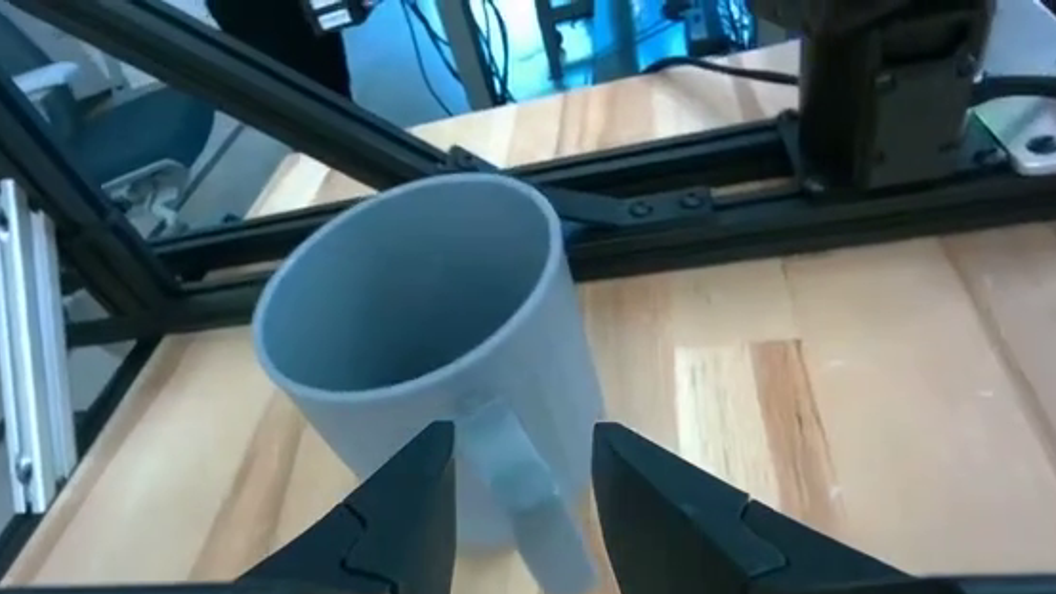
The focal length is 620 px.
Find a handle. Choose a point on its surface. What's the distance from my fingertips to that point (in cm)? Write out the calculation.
Where the fingertips would meet: at (540, 446), depth ≈ 10.9 cm
Handle: at (497, 451), depth ≈ 13.0 cm
Forward = object depth - fingertip depth = 13.0 - 10.9 = 2.1 cm
Right of the fingertips ≈ -0.7 cm
Down from the fingertips ≈ 0.5 cm
Total distance = sqrt(forward^2 + right^2 + down^2) = sqrt(2.1^2 + (-0.7)^2 + 0.5^2) = 2.3 cm
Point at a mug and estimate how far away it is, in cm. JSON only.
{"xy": [421, 327], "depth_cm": 20.8}
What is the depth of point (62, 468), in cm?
28.8
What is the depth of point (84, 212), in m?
0.291
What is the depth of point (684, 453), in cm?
20.1
